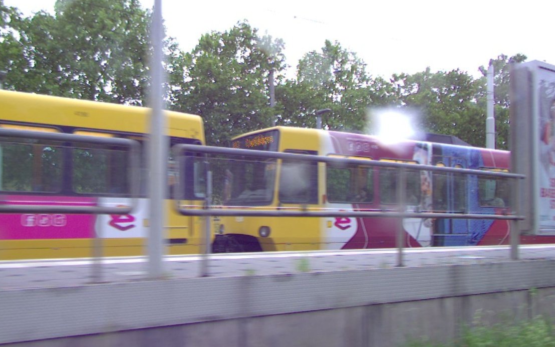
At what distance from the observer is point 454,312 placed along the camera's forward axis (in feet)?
16.0

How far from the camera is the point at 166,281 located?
3070 mm

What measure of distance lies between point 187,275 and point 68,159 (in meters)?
5.93

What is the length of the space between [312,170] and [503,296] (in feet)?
21.9

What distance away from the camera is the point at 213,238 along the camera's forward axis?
11389 mm

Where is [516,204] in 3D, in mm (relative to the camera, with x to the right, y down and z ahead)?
(2555, 341, 5854)

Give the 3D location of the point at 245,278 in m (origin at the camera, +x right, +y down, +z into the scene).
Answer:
(-0.23, 0.71, 3.44)

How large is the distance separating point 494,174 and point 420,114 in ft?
131

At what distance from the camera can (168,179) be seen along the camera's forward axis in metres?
3.25

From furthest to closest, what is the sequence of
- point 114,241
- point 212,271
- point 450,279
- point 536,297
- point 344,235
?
point 344,235 → point 114,241 → point 536,297 → point 450,279 → point 212,271

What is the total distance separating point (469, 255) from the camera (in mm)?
5797

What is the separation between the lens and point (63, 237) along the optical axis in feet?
26.3

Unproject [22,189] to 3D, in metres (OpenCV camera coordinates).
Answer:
(-4.27, 0.24, 7.76)

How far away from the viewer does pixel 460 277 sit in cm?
492

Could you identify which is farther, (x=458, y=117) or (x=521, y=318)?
(x=458, y=117)

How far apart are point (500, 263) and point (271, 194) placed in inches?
243

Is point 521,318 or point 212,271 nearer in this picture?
point 212,271

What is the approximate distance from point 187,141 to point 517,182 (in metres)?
4.05

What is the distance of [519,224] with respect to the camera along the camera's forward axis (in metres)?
5.88

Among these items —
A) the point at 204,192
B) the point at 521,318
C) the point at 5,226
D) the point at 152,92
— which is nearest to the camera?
the point at 152,92

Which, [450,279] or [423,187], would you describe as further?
[423,187]

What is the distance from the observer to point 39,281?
295cm

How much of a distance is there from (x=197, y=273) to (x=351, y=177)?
41.6ft
